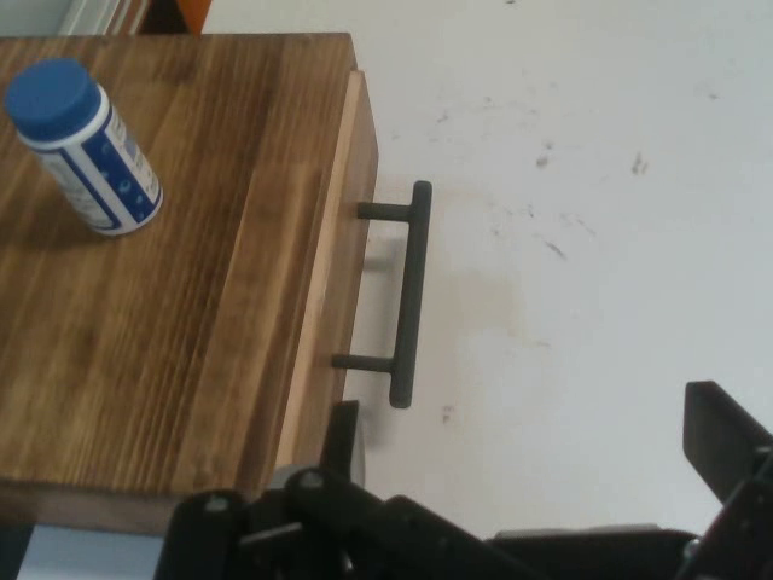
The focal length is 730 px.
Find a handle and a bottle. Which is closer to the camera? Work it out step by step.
Handle: pixel (408, 294), depth: about 51.7 cm
Bottle: pixel (81, 148), depth: about 40.9 cm
Comparison: 40.9 < 51.7
Answer: bottle
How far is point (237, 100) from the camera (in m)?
0.53
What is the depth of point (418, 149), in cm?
67.1
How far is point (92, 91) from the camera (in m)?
0.41
